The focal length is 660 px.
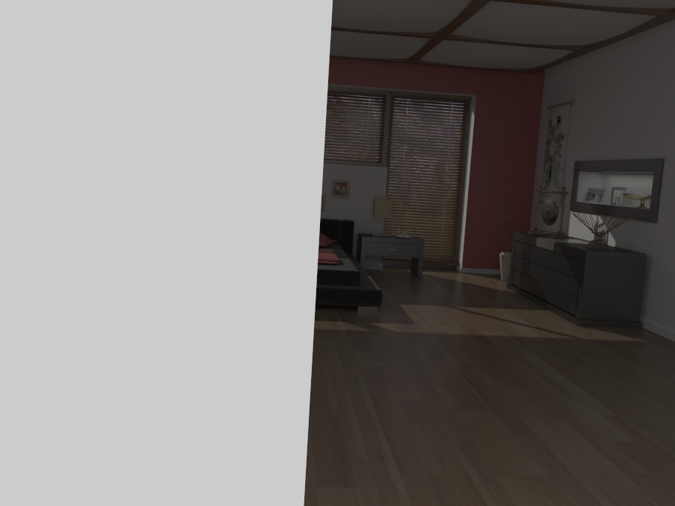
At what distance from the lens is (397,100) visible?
7.80 metres

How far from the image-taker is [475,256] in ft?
26.0

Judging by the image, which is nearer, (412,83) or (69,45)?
(69,45)

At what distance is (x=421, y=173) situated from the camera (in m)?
7.93

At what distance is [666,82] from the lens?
520 centimetres

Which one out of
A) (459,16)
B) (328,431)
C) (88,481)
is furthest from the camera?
(459,16)

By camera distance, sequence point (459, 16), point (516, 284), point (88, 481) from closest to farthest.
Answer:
point (88, 481), point (459, 16), point (516, 284)

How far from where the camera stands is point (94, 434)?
1.33m

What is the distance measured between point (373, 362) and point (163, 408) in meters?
2.64

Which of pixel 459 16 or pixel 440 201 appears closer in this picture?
pixel 459 16

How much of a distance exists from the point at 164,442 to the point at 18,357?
329mm

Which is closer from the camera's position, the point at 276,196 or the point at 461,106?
the point at 276,196

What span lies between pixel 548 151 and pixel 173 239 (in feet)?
22.4

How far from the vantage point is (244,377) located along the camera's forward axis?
134 cm

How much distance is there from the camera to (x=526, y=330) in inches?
197

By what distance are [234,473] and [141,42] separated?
869 millimetres

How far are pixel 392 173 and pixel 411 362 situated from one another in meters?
4.35

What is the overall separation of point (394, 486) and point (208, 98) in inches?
64.1

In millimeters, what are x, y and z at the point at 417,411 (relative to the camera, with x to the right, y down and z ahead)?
(380, 751, 3111)

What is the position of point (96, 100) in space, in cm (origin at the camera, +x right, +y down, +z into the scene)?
(-45, -29, 125)

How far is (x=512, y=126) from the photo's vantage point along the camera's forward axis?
7764mm

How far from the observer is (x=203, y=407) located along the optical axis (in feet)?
4.39

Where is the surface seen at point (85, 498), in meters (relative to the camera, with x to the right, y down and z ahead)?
(-0.51, 0.50, 1.34)
